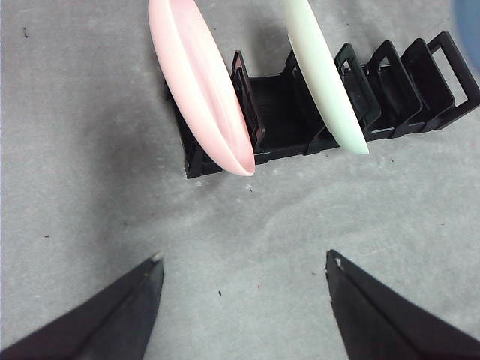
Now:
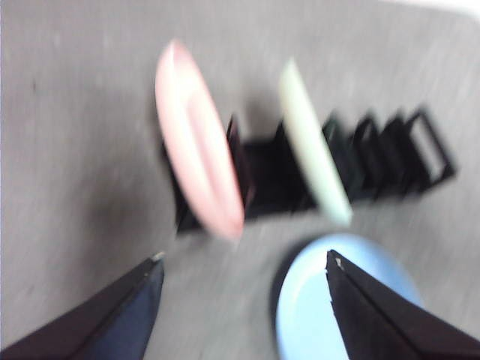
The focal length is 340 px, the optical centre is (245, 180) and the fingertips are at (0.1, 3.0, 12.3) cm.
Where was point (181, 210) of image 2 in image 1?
[190, 153]
